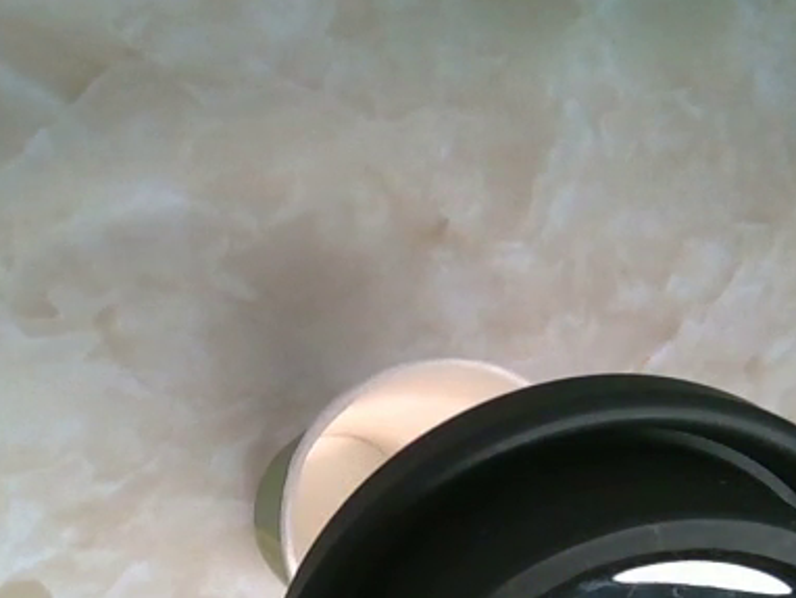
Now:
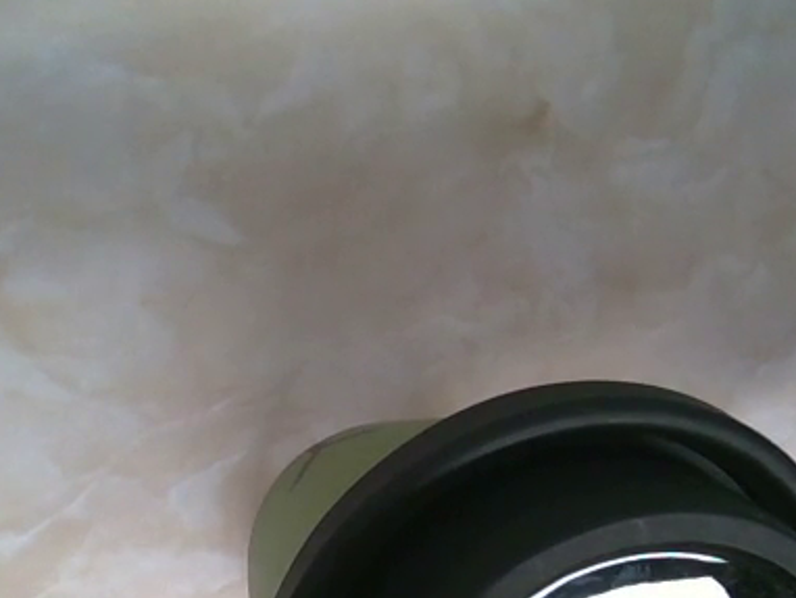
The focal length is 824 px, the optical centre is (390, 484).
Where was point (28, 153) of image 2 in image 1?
[129, 245]
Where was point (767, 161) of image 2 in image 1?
[590, 255]
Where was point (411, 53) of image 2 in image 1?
[361, 189]
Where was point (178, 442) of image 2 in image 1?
[217, 425]
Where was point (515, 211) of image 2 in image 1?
[429, 284]
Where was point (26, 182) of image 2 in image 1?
[128, 262]
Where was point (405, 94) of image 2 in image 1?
[358, 213]
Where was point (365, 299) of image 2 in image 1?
[336, 336]
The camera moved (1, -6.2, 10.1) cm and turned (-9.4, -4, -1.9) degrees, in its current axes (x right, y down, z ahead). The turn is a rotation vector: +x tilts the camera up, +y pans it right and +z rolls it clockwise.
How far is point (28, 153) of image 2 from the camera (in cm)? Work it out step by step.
In image 1: (129, 245)
Lens distortion: small
Corrected for the turn = (129, 245) rotated by (9.4, 4, 1.9) degrees = (187, 88)
Disparity in x = 187 - 28 = 159 px
Pixels from centre = 187 - 390 = -203 px
Depth = (focal length · move right - pixels from centre · move ahead) / disparity = (824 · 1 - (-203) · 10.1) / 159 = (824 - (-2050.3)) / 159 = 2874.3 / 159 = 18.1 cm
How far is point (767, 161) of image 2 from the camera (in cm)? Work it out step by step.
In image 1: (590, 255)
Lens distortion: small
Corrected for the turn = (590, 255) rotated by (9.4, 4, 1.9) degrees = (677, 103)
Disparity in x = 677 - 767 = -90 px
Pixels from centre = 677 - 390 = 287 px
Depth = (focal length · move right - pixels from centre · move ahead) / disparity = (824 · 1 - 287 · 10.1) / (-90) = (824 - 2898.7) / (-90) = -2074.7 / (-90) = 23.1 cm
